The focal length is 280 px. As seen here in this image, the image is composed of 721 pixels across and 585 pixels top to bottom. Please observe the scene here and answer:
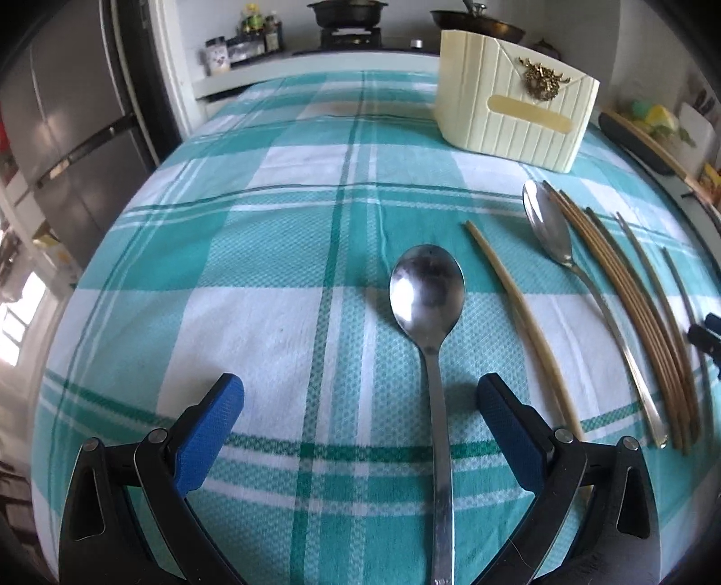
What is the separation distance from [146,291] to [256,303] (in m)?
0.086

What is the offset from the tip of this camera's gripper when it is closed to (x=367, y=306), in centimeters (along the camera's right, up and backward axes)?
(0.5, 3.1, -0.3)

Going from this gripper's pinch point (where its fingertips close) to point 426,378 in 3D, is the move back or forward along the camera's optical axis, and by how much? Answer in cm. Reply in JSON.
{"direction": "back", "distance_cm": 1.9}

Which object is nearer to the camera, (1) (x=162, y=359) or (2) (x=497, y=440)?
(2) (x=497, y=440)

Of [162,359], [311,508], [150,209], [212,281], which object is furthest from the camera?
[150,209]

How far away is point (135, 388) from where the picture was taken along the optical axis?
0.106 metres

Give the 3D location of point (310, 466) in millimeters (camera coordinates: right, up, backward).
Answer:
(-18, -64, -91)

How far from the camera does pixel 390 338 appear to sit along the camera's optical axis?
0.123m

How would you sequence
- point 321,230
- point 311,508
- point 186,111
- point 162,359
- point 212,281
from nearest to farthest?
point 311,508, point 162,359, point 212,281, point 321,230, point 186,111

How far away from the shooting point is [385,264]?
14.8 centimetres

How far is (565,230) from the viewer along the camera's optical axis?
5.84 inches

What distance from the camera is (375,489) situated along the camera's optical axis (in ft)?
0.282

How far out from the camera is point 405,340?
0.122 m

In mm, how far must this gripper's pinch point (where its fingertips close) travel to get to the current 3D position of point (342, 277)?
48

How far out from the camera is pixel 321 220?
17.0 centimetres

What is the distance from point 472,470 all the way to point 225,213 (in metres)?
0.214

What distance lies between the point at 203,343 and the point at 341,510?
3.89 inches

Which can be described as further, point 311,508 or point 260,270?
point 260,270

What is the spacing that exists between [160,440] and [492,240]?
193 millimetres

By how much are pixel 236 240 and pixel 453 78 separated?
0.787ft

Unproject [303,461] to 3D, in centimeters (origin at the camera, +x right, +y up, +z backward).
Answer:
(-2.1, -6.3, -9.2)

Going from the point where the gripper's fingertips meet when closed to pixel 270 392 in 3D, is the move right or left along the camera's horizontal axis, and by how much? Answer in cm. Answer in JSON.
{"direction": "left", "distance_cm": 3.7}

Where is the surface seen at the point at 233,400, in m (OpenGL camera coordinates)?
(-0.049, -0.041, -0.097)

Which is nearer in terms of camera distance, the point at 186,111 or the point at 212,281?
the point at 212,281

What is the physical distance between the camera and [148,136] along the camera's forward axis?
0.483m

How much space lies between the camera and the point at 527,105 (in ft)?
0.577

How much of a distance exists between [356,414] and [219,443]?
2.15 inches
